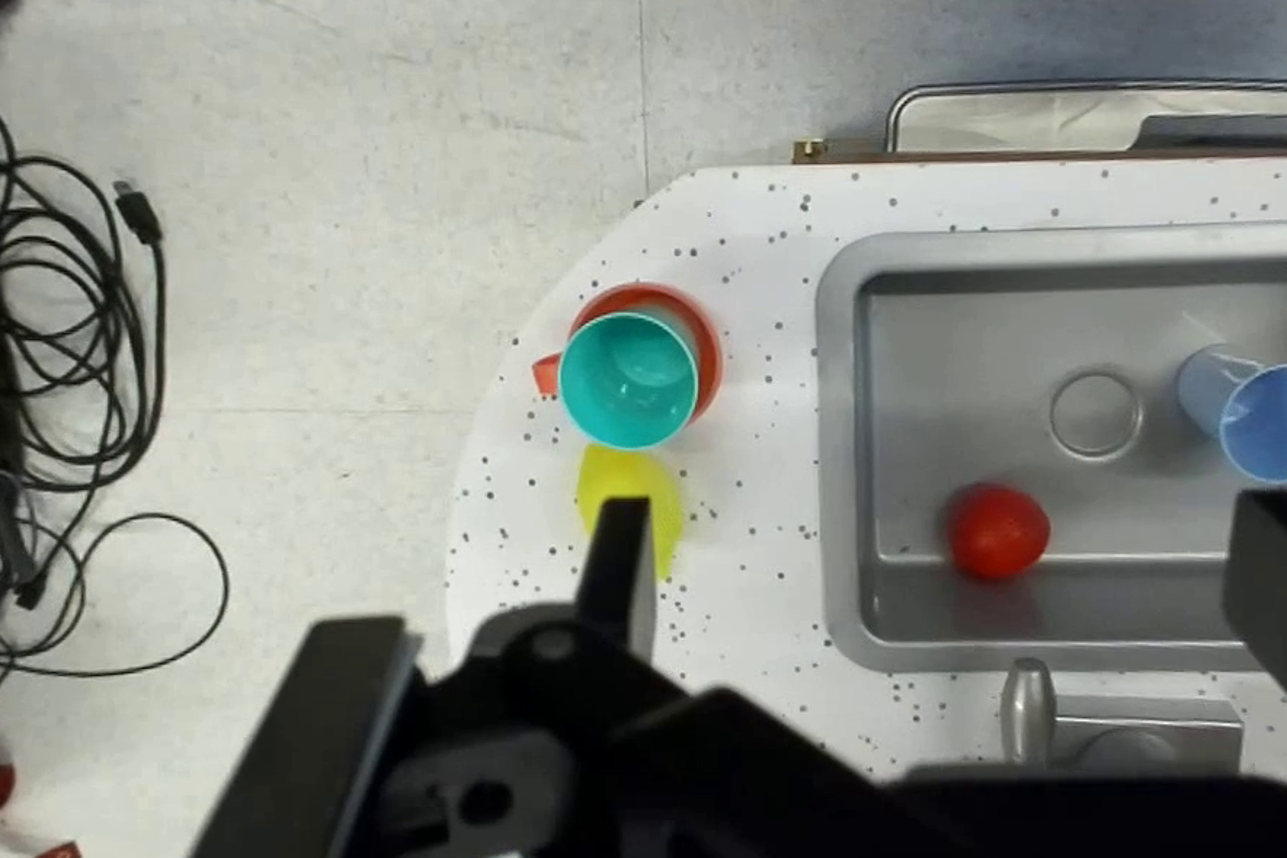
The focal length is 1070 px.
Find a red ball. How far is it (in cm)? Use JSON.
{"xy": [998, 530], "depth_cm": 46.7}
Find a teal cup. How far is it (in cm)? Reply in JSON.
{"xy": [627, 378], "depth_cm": 42.4}
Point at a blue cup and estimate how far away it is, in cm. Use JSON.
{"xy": [1284, 425], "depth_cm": 40.8}
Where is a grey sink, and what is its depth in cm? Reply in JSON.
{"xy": [1098, 311], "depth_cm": 47.1}
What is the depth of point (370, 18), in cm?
94.8
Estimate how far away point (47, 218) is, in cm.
100.5
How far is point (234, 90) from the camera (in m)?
0.970
